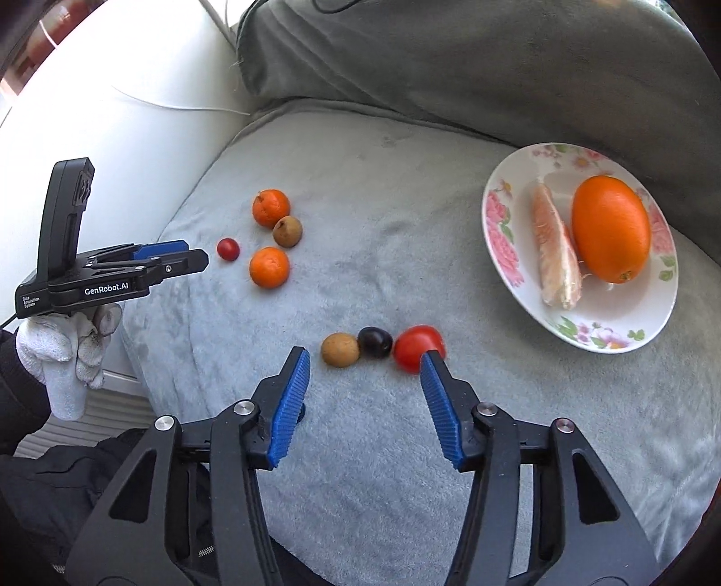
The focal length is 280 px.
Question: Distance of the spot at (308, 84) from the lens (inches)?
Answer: I'd say 12.2 in.

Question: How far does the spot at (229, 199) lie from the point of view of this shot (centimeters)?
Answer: The camera is 32.6 cm from the spot at (229, 199).

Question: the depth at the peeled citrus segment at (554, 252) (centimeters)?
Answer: Depth: 14.2 cm.

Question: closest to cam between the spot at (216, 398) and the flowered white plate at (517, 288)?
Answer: The flowered white plate at (517, 288).

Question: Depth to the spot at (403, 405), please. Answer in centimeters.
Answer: It's about 16.9 cm away.

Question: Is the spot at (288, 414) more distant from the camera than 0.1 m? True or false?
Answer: False

